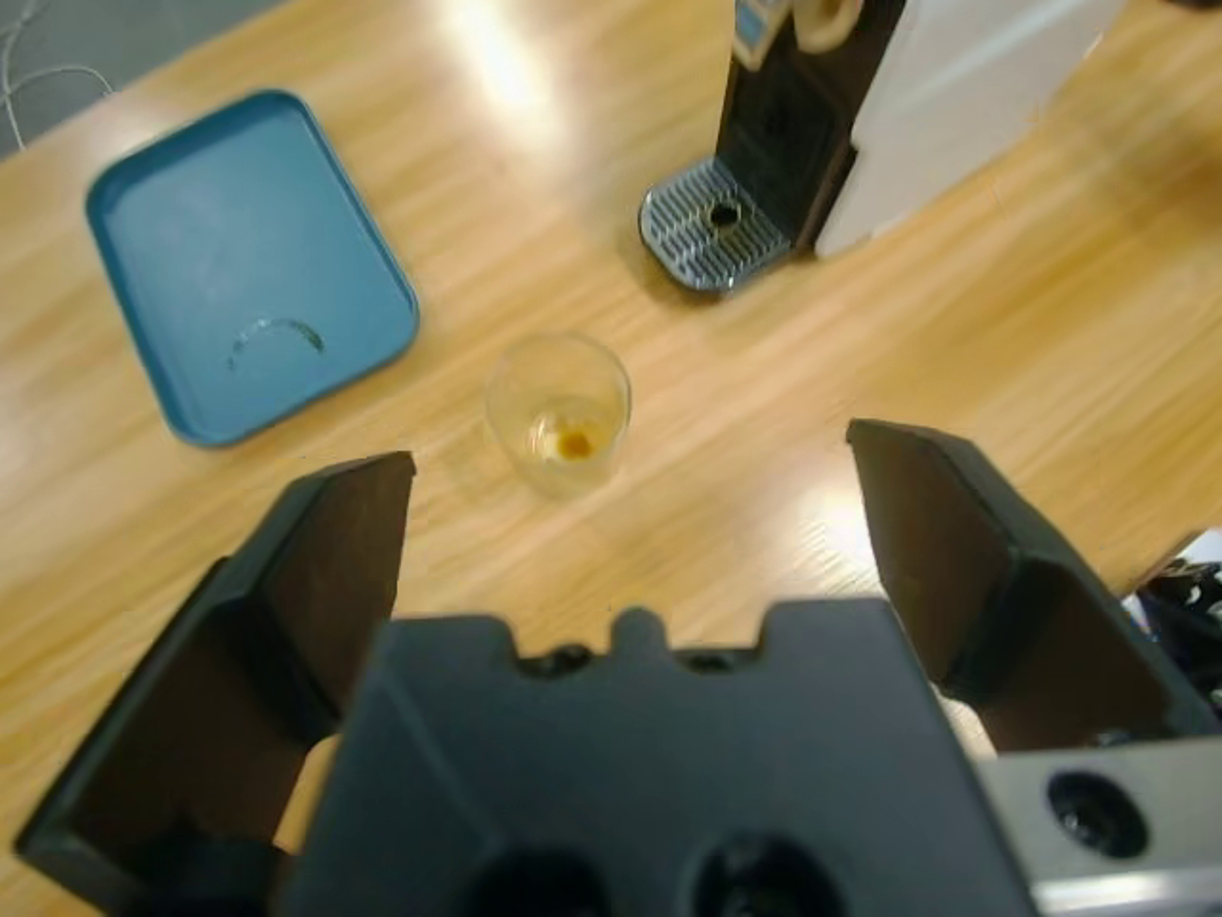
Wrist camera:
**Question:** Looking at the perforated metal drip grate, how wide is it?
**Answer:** 2.7 inches

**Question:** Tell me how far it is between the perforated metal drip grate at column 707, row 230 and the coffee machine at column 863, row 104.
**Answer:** 4.8 inches

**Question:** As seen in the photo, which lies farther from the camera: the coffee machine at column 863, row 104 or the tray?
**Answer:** the tray

